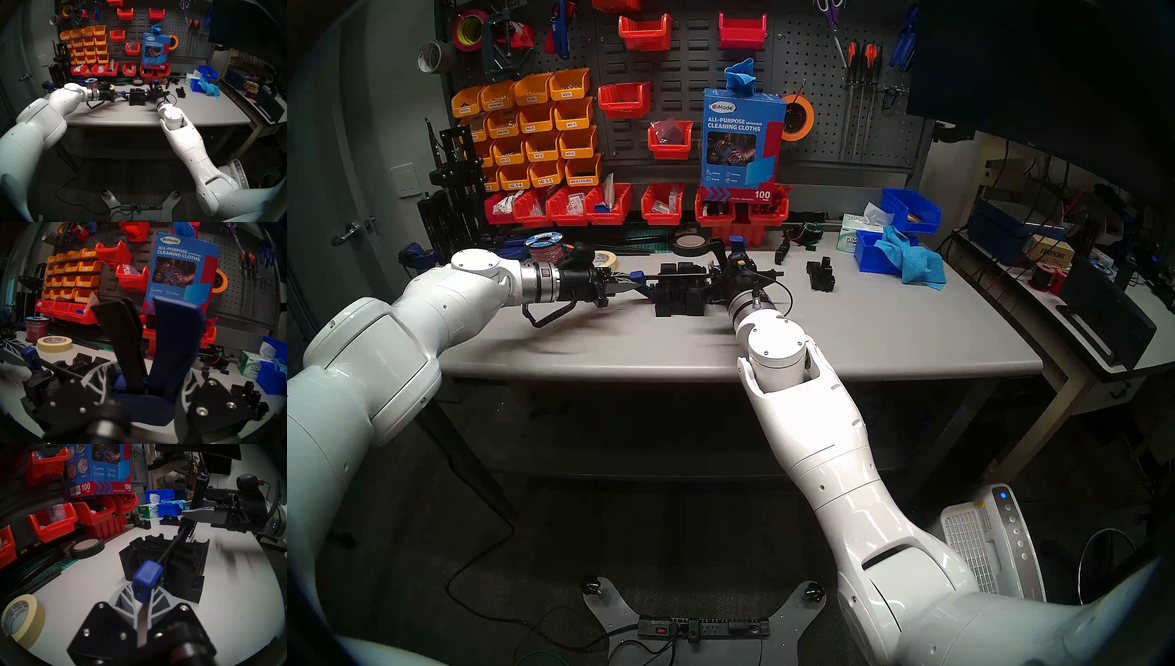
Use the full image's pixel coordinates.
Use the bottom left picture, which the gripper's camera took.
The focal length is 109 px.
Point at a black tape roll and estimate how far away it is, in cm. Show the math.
Position in the image: (86, 547)
Edge pixels: (70, 554), (103, 542)
Apparent span = sqrt((103 - 70)^2 + (554 - 542)^2) = 35 px
Physical span: about 10.3 cm
Depth = focal length * physical span / apparent span = 109 * 10.3 / 35 = 32.1 cm
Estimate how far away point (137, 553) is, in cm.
18.0
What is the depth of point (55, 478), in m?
0.308
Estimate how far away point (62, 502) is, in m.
0.371
